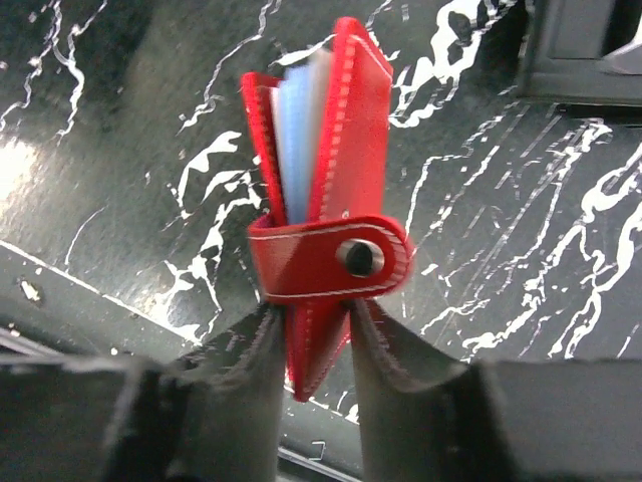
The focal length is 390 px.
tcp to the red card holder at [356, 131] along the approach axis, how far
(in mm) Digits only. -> 14
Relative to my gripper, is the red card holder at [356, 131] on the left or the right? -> right
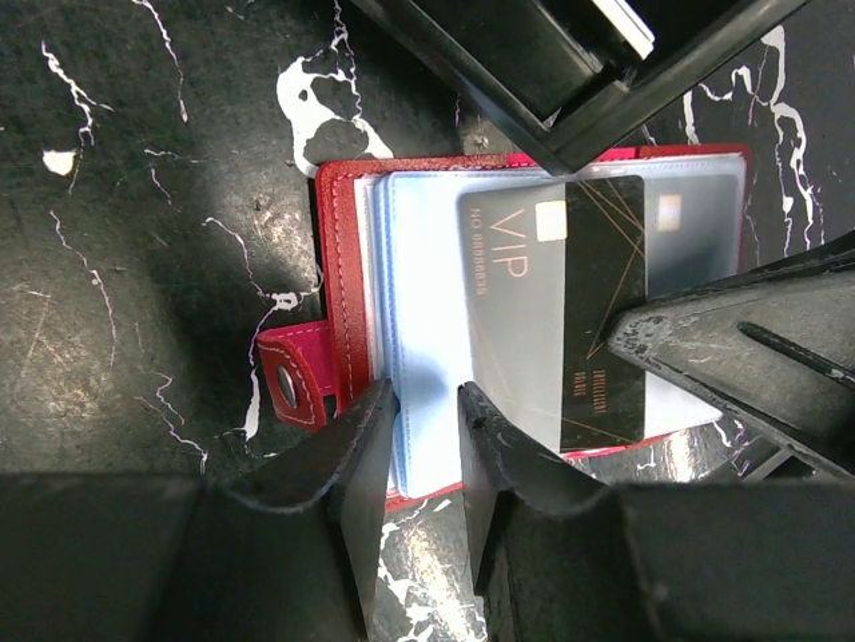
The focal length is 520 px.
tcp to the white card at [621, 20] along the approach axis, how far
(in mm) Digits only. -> 20
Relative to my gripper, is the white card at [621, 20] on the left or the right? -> right
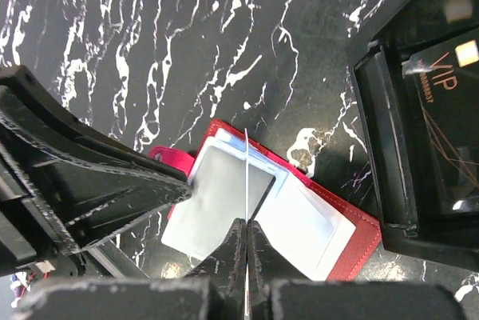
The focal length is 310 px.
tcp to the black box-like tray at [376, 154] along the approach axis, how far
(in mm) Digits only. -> 43
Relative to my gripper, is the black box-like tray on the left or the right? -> right
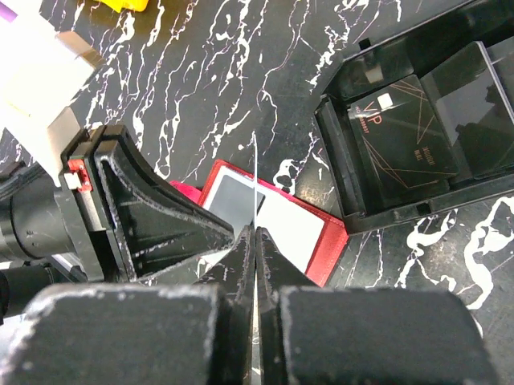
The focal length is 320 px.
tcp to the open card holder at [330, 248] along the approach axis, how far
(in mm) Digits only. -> 62
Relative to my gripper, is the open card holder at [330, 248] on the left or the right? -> right
